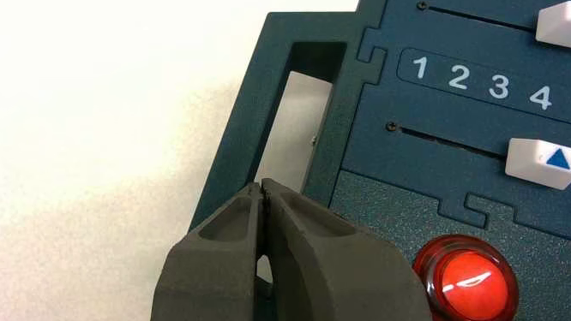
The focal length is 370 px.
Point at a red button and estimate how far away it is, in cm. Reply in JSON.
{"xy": [473, 281], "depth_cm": 12.0}
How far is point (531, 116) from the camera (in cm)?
13.9
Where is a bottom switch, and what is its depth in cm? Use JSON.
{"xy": [543, 163], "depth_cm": 12.1}
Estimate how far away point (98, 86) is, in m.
0.256
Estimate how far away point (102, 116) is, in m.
0.250
